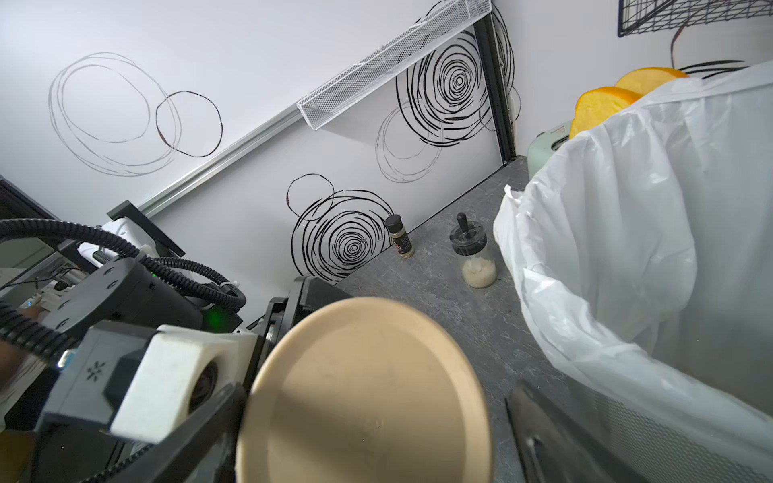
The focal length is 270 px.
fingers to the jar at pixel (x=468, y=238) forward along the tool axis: 0.36 meters
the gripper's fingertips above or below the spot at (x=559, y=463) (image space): Above
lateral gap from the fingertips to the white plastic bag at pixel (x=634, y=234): 0.23 meters right
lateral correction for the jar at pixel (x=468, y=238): Right
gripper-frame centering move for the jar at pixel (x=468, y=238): 0.15 meters right and 0.12 meters down
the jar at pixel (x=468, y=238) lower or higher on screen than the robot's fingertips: Higher
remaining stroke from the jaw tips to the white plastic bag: 0.16 meters
